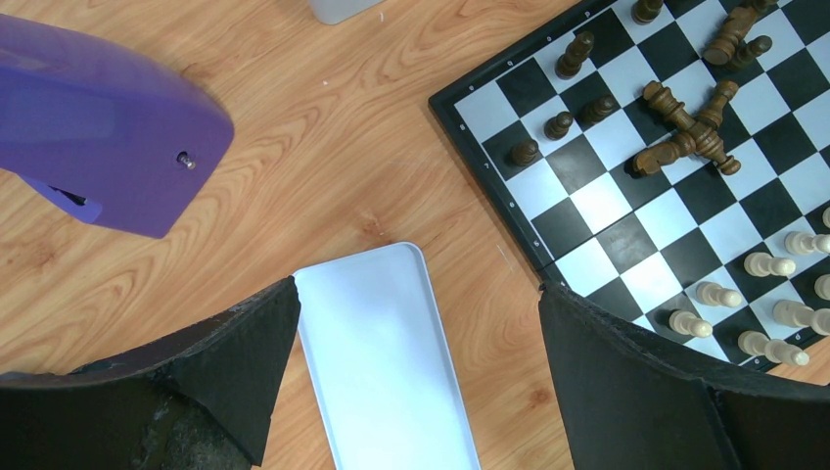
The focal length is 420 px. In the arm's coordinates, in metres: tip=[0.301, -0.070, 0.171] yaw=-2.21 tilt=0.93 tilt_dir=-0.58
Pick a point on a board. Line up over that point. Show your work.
Board: at (623, 235)
Going straight down, the gripper lands at: (435, 270)
Error right in the image: about 0.130 m
Error up in the image: about 0.027 m
Image right, in the arm's axes = (cos(yaw), sin(yaw)) = (cos(-2.21), sin(-2.21)) = (-0.597, -0.803)
Image up, in the arm's axes = (-sin(yaw), cos(yaw)) = (0.803, -0.597)
Move = error right * image right + error up * image up = 0.130 * (-0.597, -0.803) + 0.027 * (0.803, -0.597) = (-0.056, -0.121) m
New position = tip + move = (0.301, -0.070) + (-0.056, -0.121) = (0.245, -0.191) m
Distance to move = sqrt((-0.056)^2 + (-0.121)^2) = 0.133 m
Already lined up (within 0.02 m)? 0.133 >= 0.02, so no
